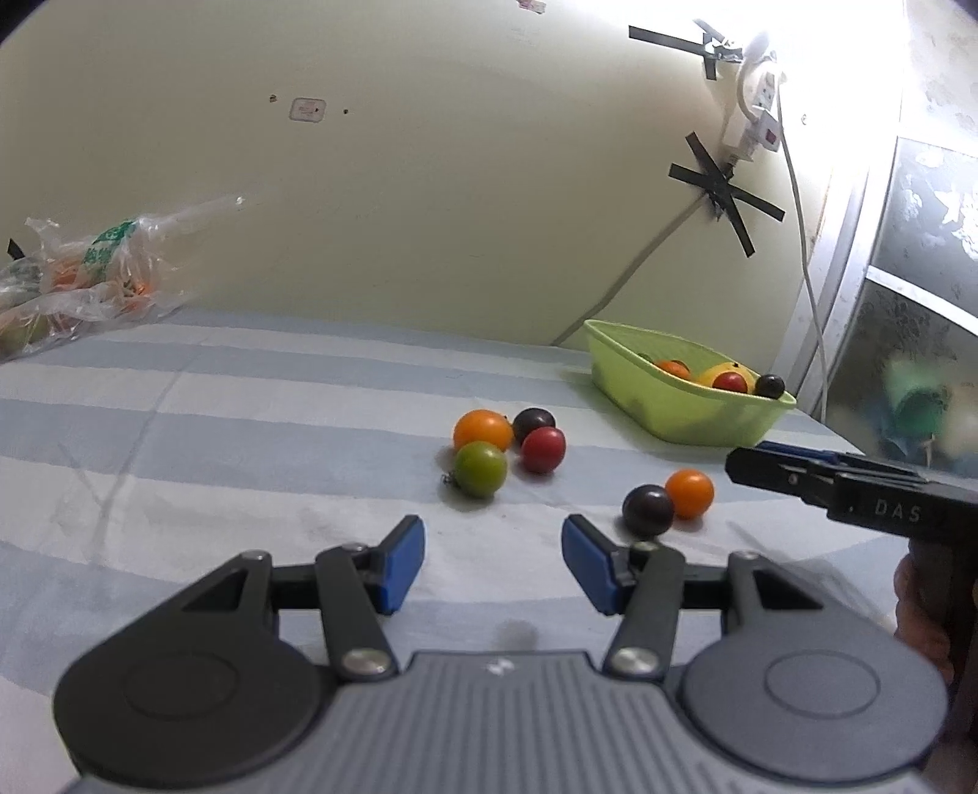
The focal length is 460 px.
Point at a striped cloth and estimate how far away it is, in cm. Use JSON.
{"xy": [191, 439], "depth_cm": 20.3}
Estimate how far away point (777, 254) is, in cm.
57.8
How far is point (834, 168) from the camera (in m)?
0.52
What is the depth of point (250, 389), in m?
0.27
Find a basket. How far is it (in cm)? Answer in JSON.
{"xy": [680, 411], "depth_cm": 31.8}
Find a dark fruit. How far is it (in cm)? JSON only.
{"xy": [647, 508], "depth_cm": 21.5}
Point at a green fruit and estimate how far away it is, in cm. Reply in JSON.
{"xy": [480, 467], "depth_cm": 21.5}
